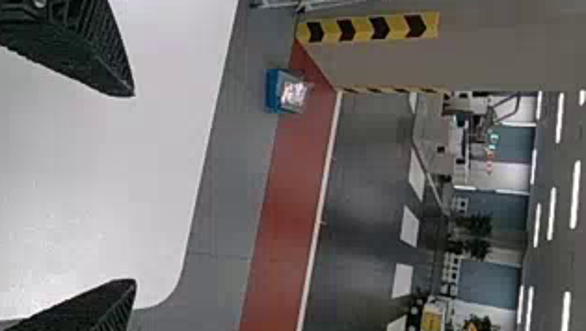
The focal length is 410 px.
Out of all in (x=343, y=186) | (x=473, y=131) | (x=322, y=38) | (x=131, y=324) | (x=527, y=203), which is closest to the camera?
(x=131, y=324)

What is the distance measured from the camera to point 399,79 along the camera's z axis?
2.711 metres

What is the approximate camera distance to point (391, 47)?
234.2cm

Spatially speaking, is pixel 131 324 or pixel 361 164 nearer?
pixel 131 324

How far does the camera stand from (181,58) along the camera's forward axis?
0.402 meters

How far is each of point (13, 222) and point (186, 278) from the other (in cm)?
154.0

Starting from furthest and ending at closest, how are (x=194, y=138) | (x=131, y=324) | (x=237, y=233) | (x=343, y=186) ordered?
1. (x=343, y=186)
2. (x=237, y=233)
3. (x=131, y=324)
4. (x=194, y=138)

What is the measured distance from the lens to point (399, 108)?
530.8 cm

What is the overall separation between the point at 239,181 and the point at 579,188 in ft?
23.875

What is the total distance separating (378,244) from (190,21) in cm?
480.8

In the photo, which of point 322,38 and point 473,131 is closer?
point 322,38

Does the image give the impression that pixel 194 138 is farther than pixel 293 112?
No

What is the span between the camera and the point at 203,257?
1.817 m

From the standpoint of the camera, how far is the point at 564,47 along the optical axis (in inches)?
81.04

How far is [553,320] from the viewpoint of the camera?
7.588 m

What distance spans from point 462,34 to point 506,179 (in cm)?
1029.9

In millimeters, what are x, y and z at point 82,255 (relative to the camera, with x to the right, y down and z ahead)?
(-168, 72, 316)

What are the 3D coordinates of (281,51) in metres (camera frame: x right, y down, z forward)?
(-0.063, -0.641, 2.307)

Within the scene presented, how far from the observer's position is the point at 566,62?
7.129 feet

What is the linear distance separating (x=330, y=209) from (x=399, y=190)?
2760 millimetres

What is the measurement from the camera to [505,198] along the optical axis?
40.015 ft

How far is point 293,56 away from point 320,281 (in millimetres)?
1768

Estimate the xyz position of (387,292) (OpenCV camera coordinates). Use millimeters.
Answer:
(1349, 1817, 5660)
